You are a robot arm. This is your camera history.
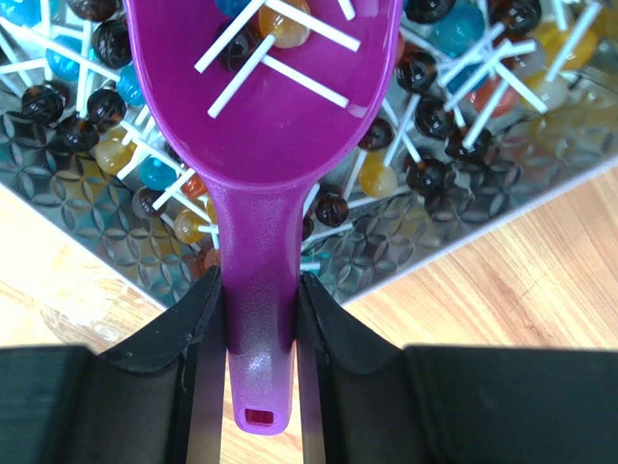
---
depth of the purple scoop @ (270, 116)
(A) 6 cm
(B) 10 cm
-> B
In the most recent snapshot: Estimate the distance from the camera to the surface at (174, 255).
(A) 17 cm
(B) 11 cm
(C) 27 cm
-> A
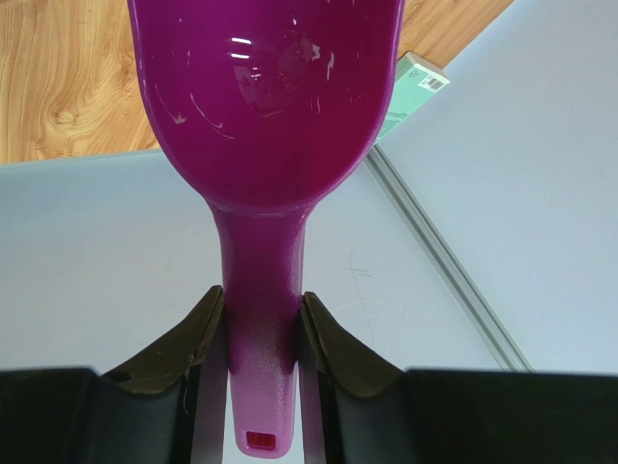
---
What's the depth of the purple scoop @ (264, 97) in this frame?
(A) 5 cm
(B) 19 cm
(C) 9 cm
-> C
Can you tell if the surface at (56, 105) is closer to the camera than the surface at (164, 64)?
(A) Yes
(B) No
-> B
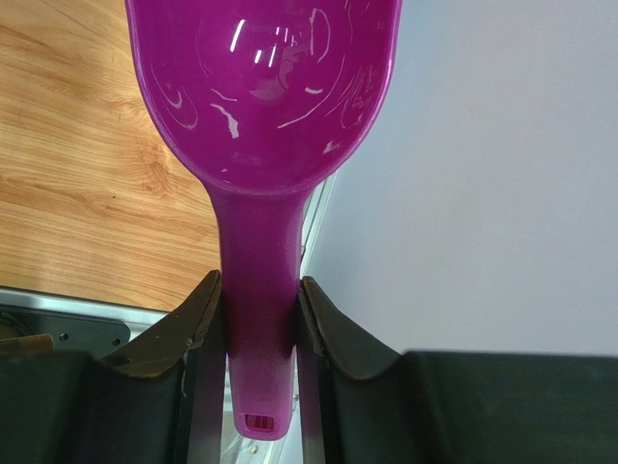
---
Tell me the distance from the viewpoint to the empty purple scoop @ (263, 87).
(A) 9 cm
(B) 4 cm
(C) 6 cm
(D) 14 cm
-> A
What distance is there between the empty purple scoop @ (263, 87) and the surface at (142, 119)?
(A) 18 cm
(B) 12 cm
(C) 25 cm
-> C
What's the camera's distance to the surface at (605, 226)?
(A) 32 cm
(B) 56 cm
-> A
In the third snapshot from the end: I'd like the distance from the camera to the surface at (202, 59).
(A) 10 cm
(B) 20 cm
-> A
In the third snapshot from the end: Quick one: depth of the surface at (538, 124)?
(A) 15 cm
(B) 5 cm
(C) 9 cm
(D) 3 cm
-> A
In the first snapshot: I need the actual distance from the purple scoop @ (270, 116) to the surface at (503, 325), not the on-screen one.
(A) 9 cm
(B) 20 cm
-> B
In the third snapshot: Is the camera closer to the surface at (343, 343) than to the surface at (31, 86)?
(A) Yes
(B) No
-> A
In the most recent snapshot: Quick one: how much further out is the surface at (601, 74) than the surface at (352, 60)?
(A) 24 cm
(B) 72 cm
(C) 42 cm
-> A
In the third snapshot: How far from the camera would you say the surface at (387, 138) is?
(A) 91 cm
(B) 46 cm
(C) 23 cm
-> B
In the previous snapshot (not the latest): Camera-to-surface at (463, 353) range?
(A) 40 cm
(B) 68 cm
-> B
